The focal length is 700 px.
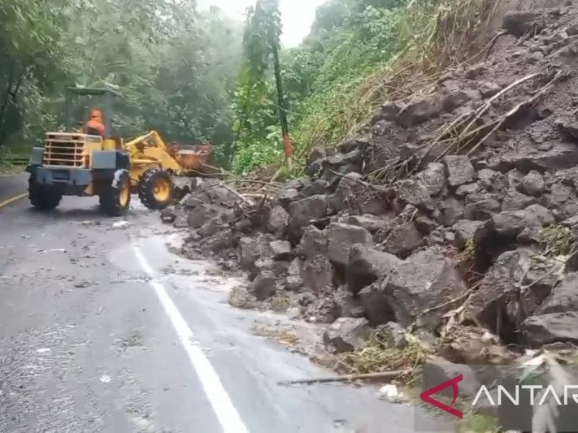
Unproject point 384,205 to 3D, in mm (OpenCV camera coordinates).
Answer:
(1386, -164, 10088)

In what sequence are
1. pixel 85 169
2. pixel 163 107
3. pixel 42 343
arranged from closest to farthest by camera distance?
pixel 42 343 < pixel 85 169 < pixel 163 107

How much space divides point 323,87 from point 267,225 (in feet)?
38.3

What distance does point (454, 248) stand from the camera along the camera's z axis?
8060 mm

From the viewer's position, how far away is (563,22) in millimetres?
11440

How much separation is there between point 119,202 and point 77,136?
6.10 feet

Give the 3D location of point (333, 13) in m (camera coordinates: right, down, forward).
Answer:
(1.98, -8.98, 30.87)

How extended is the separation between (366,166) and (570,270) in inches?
210

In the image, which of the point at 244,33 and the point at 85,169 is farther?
the point at 244,33

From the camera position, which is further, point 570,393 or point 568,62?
point 568,62

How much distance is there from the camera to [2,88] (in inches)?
1244

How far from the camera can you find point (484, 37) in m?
12.9

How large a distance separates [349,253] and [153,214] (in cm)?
1060

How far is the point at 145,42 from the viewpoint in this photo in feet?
119

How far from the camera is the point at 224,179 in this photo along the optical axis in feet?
58.1

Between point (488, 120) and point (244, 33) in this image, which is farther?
point (244, 33)

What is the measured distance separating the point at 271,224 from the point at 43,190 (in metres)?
8.04

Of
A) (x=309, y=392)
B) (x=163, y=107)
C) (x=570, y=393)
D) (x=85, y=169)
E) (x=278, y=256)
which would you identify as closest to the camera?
(x=570, y=393)

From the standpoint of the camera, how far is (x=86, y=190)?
17.6 metres

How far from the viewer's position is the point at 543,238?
685 centimetres

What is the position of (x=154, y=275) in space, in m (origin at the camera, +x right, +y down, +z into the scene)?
(-2.04, 0.90, 10.58)

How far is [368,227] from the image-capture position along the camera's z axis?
9.33 meters

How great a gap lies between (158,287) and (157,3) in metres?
27.9
